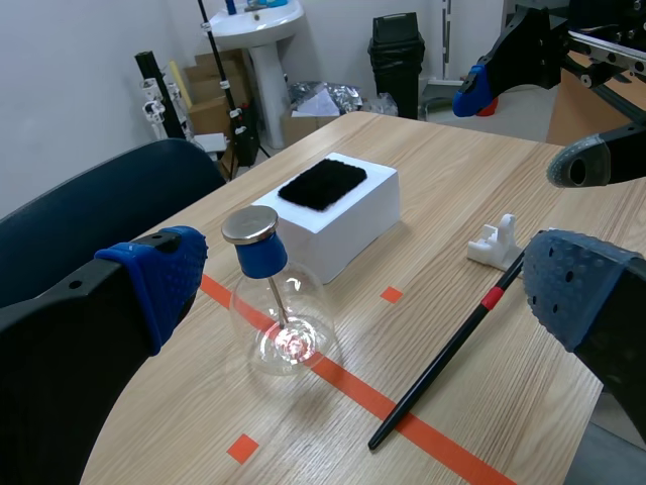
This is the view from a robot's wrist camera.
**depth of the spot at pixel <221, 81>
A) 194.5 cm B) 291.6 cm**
A) 194.5 cm

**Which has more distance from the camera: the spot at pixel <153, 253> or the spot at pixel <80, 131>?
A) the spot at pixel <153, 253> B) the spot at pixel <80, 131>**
B) the spot at pixel <80, 131>

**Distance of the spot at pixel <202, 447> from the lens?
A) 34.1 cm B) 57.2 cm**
A) 34.1 cm

